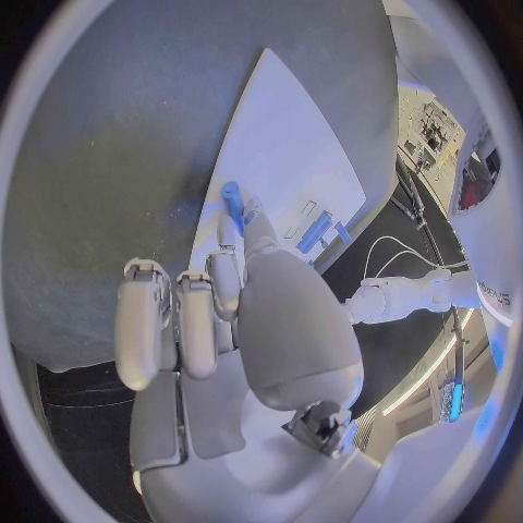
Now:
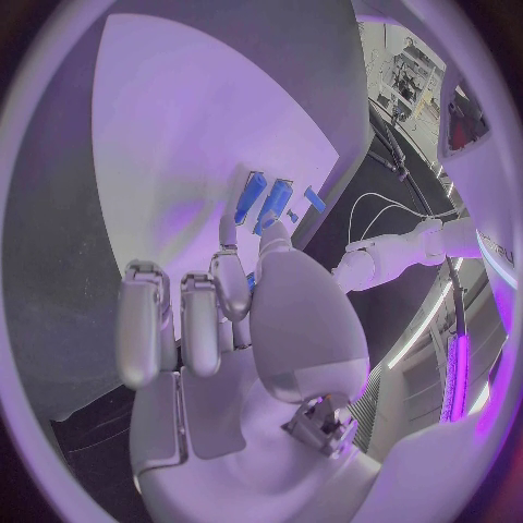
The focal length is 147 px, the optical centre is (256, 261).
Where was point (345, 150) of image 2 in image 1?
[372, 194]
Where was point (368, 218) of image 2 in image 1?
[384, 259]
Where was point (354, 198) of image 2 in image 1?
[374, 239]
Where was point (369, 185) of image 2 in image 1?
[389, 229]
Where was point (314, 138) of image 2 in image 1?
[351, 183]
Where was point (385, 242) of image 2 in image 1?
[397, 283]
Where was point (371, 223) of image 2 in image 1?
[386, 264]
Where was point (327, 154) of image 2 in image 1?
[357, 195]
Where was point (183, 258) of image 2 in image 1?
[241, 252]
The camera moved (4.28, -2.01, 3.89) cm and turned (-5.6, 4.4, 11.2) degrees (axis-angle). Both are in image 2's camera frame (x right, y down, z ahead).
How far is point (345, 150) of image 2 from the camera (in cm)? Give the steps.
Match in image 1: (372, 194)
Lens distortion: too large to triangulate
Depth ~ 28.8 cm
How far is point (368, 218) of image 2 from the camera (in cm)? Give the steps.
Match in image 1: (384, 259)
Lens distortion: too large to triangulate
Depth ~ 57.5 cm
